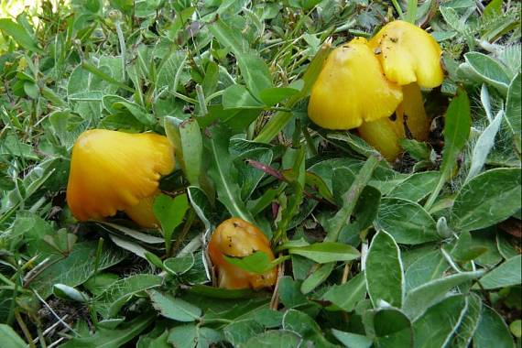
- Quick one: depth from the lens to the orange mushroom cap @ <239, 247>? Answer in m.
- I'd say 0.298 metres.
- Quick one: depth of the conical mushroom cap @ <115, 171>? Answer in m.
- I'd say 0.307 metres.
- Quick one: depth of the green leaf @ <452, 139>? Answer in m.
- I'd say 0.314 metres.
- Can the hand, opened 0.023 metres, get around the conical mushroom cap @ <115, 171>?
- no
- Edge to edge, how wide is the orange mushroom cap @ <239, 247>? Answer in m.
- Looks like 0.025 metres.
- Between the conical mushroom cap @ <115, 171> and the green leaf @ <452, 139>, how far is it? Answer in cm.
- I get 11.8 centimetres.
